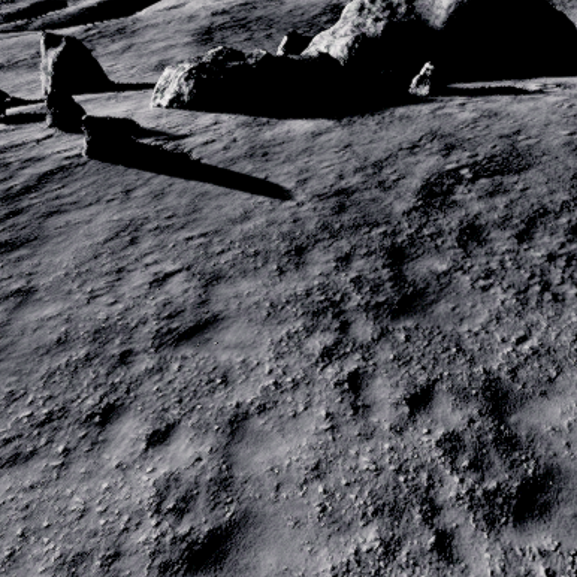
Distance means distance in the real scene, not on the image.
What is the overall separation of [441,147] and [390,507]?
12.7 metres

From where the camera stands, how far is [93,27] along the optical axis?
69.6m

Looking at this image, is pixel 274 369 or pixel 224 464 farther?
pixel 274 369

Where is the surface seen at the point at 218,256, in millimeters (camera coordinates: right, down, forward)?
(-1670, -718, 11092)

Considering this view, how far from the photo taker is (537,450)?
7.07 metres

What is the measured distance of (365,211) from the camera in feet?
42.0

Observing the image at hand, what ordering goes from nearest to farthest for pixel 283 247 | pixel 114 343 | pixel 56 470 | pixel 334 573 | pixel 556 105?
pixel 334 573, pixel 56 470, pixel 114 343, pixel 283 247, pixel 556 105

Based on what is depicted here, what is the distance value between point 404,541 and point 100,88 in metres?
41.9

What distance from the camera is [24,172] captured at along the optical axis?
1507 centimetres

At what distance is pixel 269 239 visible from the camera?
1167 centimetres

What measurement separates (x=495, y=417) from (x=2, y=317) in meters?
9.27

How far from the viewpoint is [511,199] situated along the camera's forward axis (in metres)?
13.2

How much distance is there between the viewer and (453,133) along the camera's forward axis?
17180 mm

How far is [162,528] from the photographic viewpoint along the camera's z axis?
590 centimetres

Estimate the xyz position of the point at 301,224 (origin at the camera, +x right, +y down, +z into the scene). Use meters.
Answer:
(0.23, -1.54, 12.24)

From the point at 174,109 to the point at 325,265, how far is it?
1460 cm

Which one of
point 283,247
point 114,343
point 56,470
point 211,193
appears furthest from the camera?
point 211,193

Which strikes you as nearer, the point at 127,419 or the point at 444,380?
the point at 127,419

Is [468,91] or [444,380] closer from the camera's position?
[444,380]

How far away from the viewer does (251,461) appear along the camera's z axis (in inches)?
267

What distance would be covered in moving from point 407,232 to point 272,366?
5422 millimetres

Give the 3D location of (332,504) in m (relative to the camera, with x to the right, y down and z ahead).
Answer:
(0.56, 2.89, 6.29)

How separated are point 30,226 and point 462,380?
11.0 metres
